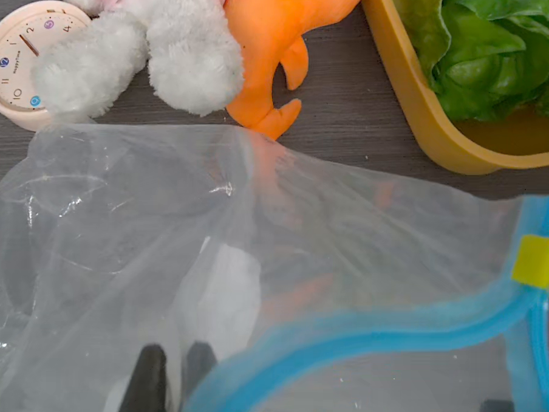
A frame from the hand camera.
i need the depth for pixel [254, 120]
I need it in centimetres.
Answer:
35.0 cm
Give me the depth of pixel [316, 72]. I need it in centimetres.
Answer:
40.2 cm
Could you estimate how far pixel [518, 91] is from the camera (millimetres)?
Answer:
351 mm
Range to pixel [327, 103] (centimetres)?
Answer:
39.7 cm
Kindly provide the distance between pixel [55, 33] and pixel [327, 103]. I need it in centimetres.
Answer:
27.1 cm
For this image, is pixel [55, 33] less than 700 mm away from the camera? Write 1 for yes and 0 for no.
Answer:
1
